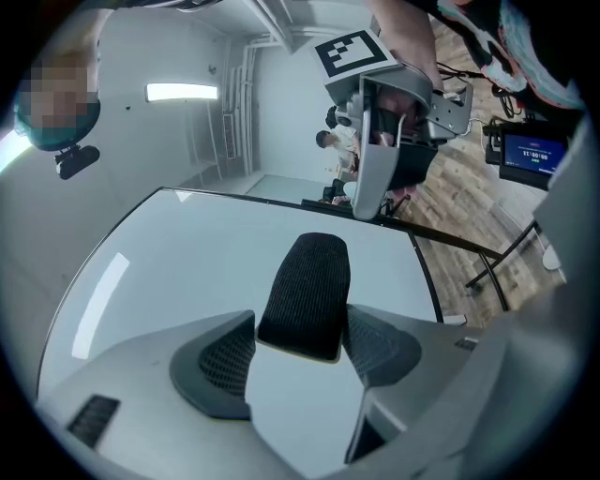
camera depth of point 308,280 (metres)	0.11
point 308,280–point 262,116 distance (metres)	3.68
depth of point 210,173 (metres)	2.72
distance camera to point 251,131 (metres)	2.70
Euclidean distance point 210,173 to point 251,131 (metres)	1.35
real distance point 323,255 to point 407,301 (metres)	0.22
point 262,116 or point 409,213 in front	point 409,213
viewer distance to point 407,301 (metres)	0.21
